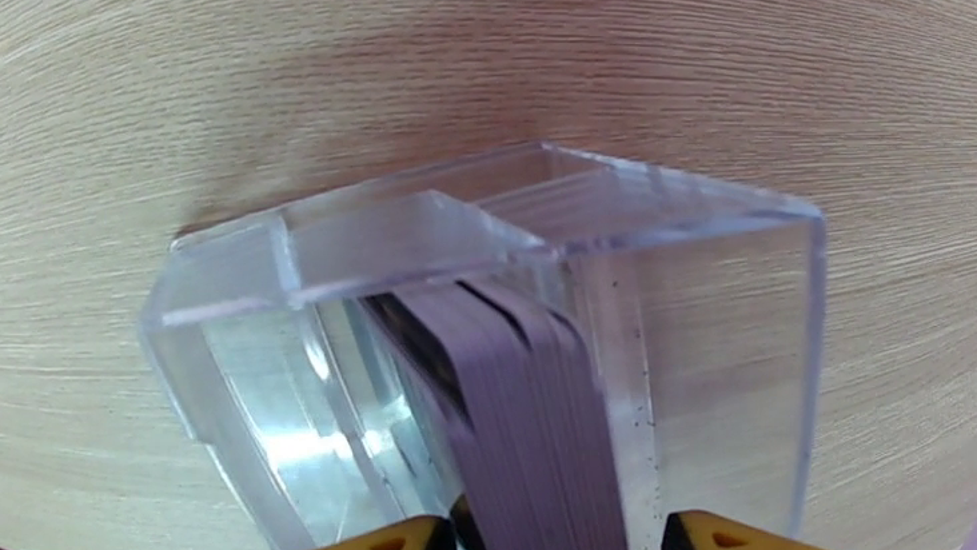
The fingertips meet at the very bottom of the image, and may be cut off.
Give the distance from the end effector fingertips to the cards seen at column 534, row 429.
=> 0.034m
